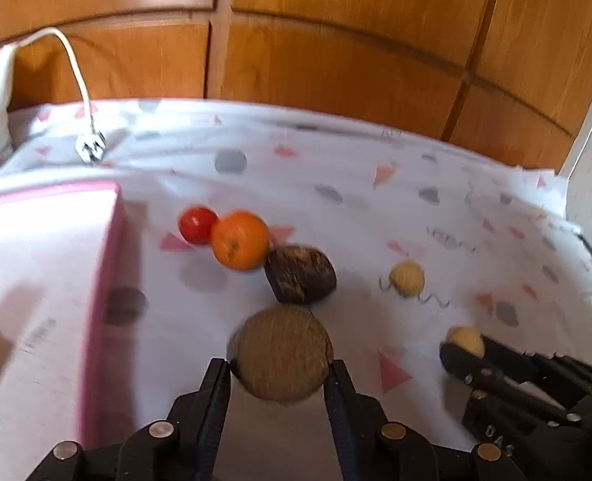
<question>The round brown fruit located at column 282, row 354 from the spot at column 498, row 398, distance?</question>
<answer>12.2 cm</answer>
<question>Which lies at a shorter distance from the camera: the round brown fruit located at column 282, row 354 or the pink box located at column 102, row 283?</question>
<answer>the round brown fruit</answer>
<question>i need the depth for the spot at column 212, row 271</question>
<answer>21.3 cm</answer>
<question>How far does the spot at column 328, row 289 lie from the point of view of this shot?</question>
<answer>20.8 cm</answer>
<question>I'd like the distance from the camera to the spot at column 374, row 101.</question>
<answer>46.1 cm</answer>
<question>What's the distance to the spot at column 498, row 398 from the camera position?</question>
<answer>13.1 cm</answer>
